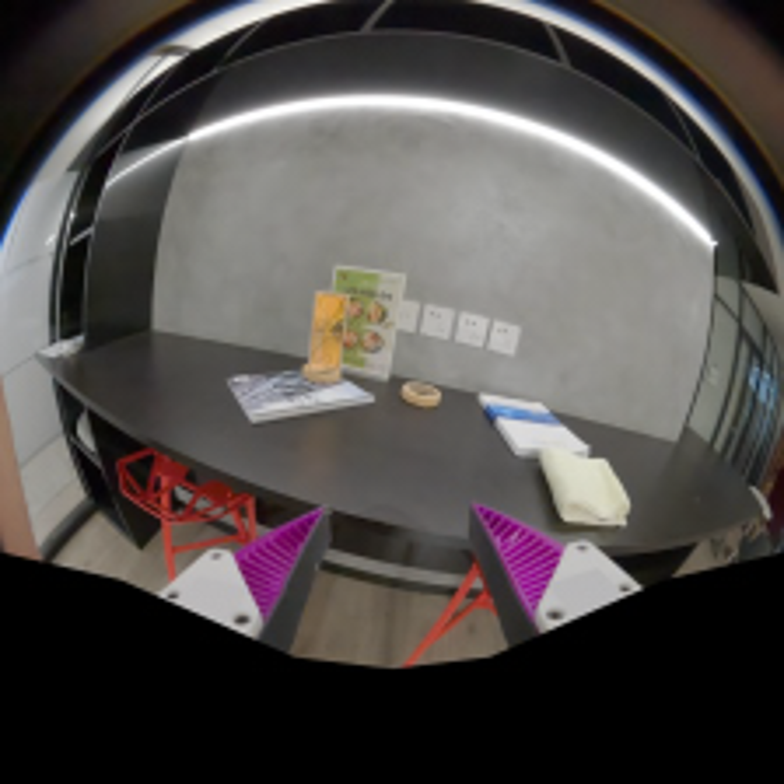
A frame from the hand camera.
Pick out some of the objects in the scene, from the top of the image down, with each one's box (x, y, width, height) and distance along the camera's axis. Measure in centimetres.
- green menu board: [332, 266, 74, 112]; 82.3 cm
- white wall socket: [396, 301, 24, 31]; 87.9 cm
- white wall socket: [420, 304, 35, 36]; 87.0 cm
- white wall socket: [455, 312, 35, 34]; 86.1 cm
- white wall socket: [486, 322, 36, 35]; 85.6 cm
- round wooden ashtray: [301, 364, 42, 21]; 75.0 cm
- magazine: [228, 371, 146, 53]; 63.5 cm
- round wooden ashtray: [402, 382, 39, 28]; 81.0 cm
- blue and white book: [480, 392, 112, 66]; 68.4 cm
- pale yellow cloth: [539, 448, 91, 77]; 42.3 cm

